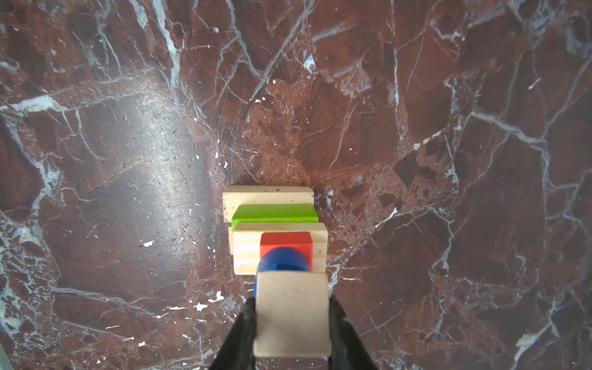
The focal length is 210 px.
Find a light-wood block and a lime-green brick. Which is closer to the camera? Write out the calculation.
Light-wood block: pixel (293, 293), depth ≈ 8.5 cm
Lime-green brick: pixel (249, 212), depth ≈ 15.4 cm
Comparison: 8.5 < 15.4
Closer to the camera: light-wood block
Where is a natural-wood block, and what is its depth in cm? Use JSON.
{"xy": [247, 233], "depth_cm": 13.0}
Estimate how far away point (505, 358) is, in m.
0.26
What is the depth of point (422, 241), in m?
0.22
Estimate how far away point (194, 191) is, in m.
0.20
